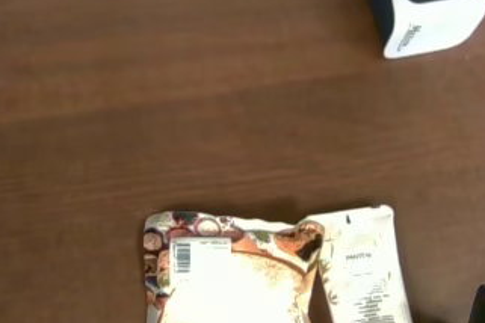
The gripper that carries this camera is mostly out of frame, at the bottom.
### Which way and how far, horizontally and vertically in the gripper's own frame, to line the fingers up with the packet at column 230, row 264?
0.1 cm to the left / 18.9 cm down.

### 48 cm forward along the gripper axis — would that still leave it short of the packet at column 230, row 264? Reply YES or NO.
NO.

